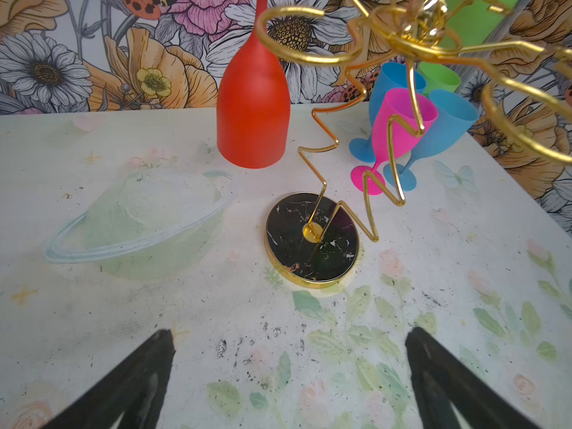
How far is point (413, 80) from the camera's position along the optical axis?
0.181 metres

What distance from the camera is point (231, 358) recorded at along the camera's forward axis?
299 mm

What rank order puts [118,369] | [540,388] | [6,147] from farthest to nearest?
[6,147] > [540,388] > [118,369]

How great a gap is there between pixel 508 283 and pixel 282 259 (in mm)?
406

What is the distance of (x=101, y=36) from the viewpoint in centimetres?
41.1

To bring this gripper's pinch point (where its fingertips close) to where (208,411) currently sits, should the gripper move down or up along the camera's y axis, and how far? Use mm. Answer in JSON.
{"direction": "down", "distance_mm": 152}

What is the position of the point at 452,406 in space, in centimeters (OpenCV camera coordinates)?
(5.4, 5.8, 7.9)

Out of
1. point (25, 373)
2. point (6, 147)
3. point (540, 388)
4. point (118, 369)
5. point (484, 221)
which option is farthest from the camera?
point (484, 221)

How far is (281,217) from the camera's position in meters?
0.391

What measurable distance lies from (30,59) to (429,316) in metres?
0.758

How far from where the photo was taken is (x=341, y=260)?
36.9 cm

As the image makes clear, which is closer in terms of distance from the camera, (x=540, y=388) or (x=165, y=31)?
(x=540, y=388)

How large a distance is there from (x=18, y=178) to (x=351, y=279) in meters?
0.534

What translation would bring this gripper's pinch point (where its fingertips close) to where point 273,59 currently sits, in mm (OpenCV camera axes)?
(-13, -179, 119)

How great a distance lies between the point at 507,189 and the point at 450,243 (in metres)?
0.270

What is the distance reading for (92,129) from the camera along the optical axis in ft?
1.489

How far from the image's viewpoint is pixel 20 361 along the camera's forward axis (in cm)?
26.8

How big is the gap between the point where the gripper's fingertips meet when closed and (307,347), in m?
0.250

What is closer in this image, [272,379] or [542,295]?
[272,379]

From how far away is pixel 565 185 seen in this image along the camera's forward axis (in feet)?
1.831

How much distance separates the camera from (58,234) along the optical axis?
34.4cm

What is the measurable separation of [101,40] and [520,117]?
959 millimetres

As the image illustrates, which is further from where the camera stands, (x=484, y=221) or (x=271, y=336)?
(x=484, y=221)

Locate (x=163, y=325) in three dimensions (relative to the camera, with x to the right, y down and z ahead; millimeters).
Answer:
(-151, 128, 306)

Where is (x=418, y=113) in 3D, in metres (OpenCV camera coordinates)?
(0.105, -0.075, 0.186)

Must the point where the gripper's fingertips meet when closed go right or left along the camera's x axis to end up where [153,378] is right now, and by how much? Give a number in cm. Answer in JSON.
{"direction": "left", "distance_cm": 4.6}

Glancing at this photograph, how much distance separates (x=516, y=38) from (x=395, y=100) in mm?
507
